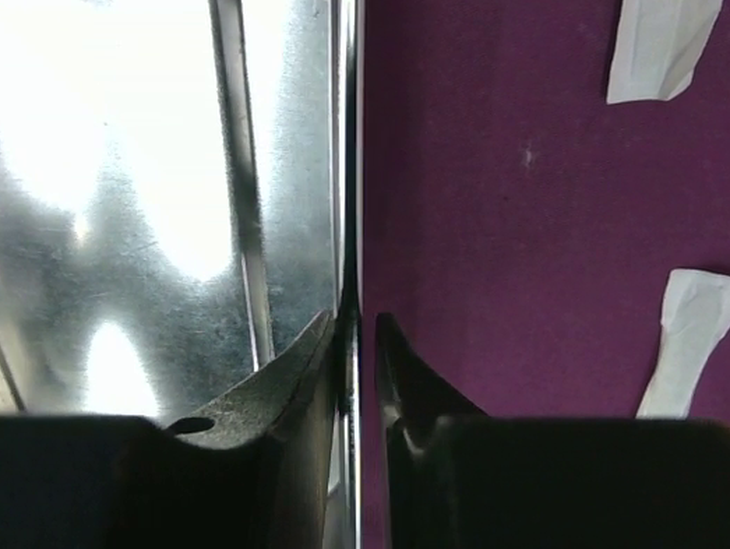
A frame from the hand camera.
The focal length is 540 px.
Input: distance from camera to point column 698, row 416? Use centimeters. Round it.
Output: About 19cm
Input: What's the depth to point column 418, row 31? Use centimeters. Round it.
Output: About 13cm
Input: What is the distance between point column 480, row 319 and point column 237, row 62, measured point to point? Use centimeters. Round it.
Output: About 10cm
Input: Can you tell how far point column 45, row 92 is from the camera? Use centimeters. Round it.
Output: About 14cm
